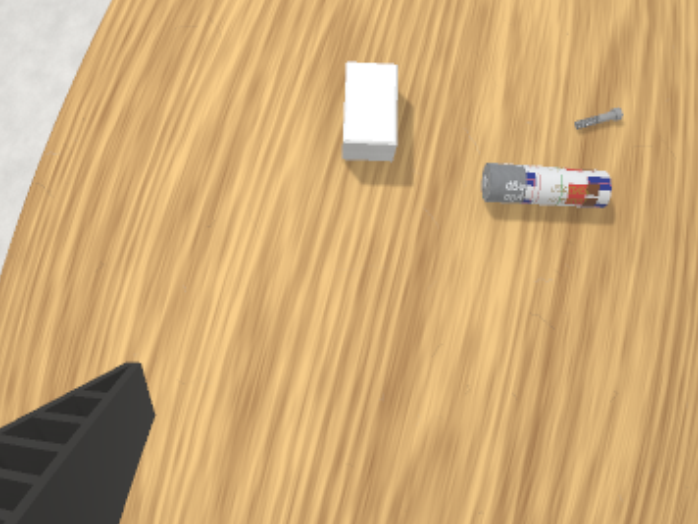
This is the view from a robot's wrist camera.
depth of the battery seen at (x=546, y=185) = 29.8 centimetres
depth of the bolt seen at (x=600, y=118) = 32.2 centimetres
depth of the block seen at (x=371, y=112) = 29.7 centimetres
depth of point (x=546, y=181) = 29.8 centimetres
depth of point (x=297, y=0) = 33.8 centimetres
